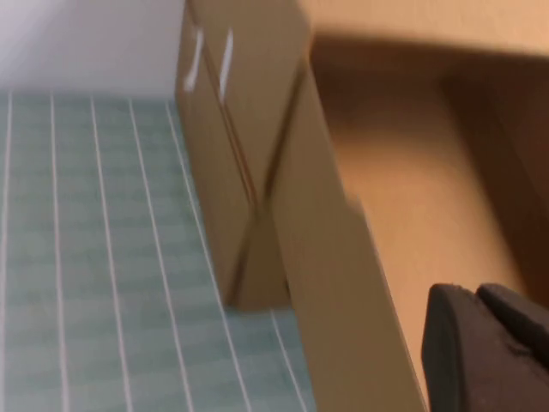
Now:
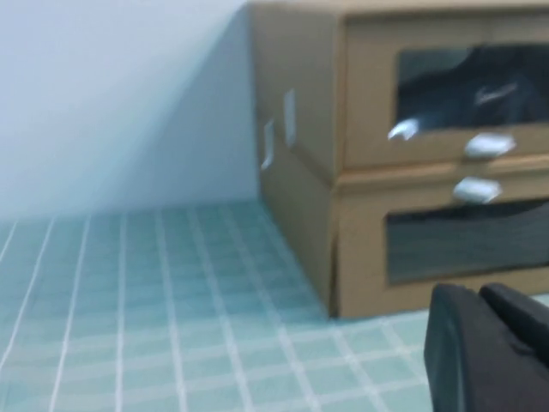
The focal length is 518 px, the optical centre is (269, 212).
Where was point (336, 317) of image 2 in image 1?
[232, 302]
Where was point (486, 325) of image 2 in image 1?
on the gripper
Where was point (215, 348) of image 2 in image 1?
[104, 334]
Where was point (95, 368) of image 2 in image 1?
out of view
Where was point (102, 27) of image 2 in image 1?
out of view
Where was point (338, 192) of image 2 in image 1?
[255, 213]
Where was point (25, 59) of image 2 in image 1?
out of view
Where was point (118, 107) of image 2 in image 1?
out of view
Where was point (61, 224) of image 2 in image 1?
out of view
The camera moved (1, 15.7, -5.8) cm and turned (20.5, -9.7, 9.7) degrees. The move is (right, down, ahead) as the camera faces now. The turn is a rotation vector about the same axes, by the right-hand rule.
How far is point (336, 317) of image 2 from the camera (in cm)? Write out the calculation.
Same point in image 1: (232, 302)
Lens distortion: small
With the camera's turn undone = (232, 302) rotated by (-20.5, 9.7, -9.7) degrees = (357, 514)
Shift in y = 514 - 317 = 197 px
Pixels from centre = 514 - 212 = 302 px
Depth = (focal length × move down - pixels from centre × move ahead) / shift = (518 × 15.7 - 302 × (-5.8)) / 197 = (8132.6 - (-1751.6)) / 197 = 9884.2 / 197 = 50.2 cm
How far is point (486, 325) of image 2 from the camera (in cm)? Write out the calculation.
Same point in image 1: it moves with the camera, so can't triangulate
Depth by eye ≈ 9.4 cm
